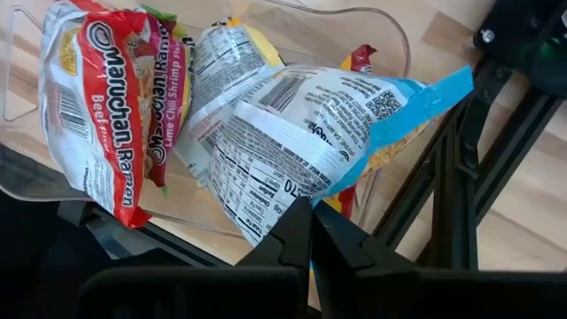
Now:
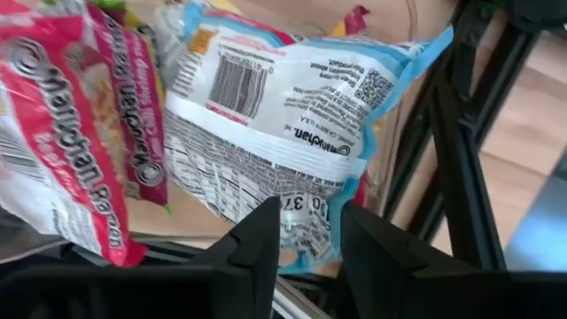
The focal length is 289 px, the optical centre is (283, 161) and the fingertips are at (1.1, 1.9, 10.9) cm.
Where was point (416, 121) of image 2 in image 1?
[424, 165]
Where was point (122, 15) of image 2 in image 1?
[172, 27]
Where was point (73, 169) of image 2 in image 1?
[111, 129]
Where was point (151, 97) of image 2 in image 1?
[176, 91]
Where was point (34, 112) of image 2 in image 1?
[96, 77]
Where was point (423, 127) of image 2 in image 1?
[430, 172]
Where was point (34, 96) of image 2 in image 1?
[99, 65]
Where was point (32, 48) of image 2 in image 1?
[105, 30]
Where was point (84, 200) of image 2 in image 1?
[113, 157]
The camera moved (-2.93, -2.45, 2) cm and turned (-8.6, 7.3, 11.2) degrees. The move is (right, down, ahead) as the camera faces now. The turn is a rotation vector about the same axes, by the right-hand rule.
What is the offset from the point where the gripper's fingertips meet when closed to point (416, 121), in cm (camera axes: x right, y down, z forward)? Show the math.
In image 1: (424, 165)
Lens distortion: small
With the camera's turn undone = (424, 165) rotated by (8.6, -7.3, -11.2) degrees = (377, 99)
Shift in x = 377 - 416 = -39 px
Pixels from centre = 377 - 283 = 94 px
Depth = (focal length · move right - pixels from centre · move ahead) / shift = (289 · (-2.93) - 94 · 2) / (-39) = (-846.77 - 188) / (-39) = -1034.77 / (-39) = 26.5 cm
Right of the camera = (x - centre x) · depth / focal length = (416 - 283) · 26.5 / 289 = 12.2 cm
Down from the camera = (y - centre y) · depth / focal length = (121 - 161) · 26.5 / 289 = -3.7 cm
From the fingertips = (right, down, depth) - fingertips = (12.2, -3.7, 26.5) - (1.1, 1.9, 10.9) = (11.1, -5.6, 15.6) cm
Is that point where the fingertips would close? no
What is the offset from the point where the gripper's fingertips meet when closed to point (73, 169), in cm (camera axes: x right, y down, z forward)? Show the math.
In image 1: (111, 129)
Lens distortion: small
With the camera's turn undone = (111, 129) rotated by (8.6, -7.3, -11.2) degrees = (45, 121)
Shift in y = 121 - 169 = -48 px
Pixels from centre = 121 - 161 = -40 px
Depth = (focal length · move down - pixels from centre · move ahead) / shift = (289 · (-2.45) - (-40) · 2) / (-48) = (-708.05 - (-80)) / (-48) = -628.05 / (-48) = 13.1 cm
Right of the camera ≈ -9.7 cm
Down from the camera ≈ 0.4 cm
From the fingertips = (right, down, depth) - fingertips = (-9.7, 0.4, 13.1) - (1.1, 1.9, 10.9) = (-10.8, -1.5, 2.2) cm
Is that point where the fingertips would close? no
